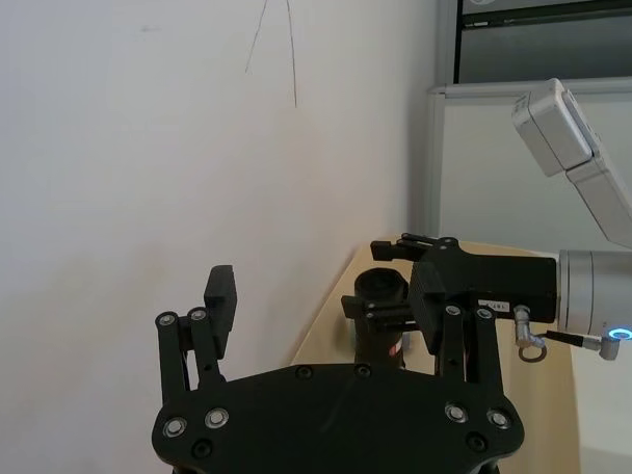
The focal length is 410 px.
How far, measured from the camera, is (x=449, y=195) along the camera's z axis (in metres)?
0.909

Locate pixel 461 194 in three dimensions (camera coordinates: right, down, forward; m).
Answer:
(0.317, -0.092, 0.898)

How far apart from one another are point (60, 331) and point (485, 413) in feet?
0.650

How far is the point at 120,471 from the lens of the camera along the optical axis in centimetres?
24.4

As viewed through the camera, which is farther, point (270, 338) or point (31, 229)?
point (270, 338)

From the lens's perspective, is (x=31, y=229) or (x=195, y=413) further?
(x=31, y=229)

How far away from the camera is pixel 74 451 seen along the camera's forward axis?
0.214 metres

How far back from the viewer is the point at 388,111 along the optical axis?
2.335 ft

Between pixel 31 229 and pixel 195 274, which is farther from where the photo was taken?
pixel 195 274

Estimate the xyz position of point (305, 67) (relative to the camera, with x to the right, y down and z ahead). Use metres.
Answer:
(-0.012, -0.179, 0.432)

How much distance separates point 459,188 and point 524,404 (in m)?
0.571

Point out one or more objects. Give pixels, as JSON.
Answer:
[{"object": "garbage bag", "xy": [379, 288]}]

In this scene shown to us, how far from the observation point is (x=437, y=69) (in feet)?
3.334

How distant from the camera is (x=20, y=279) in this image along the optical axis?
18.4 cm

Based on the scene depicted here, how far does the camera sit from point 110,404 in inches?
9.25

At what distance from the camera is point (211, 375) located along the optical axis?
14.3 centimetres

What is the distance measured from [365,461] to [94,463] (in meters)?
0.195

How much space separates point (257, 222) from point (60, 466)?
0.760 ft
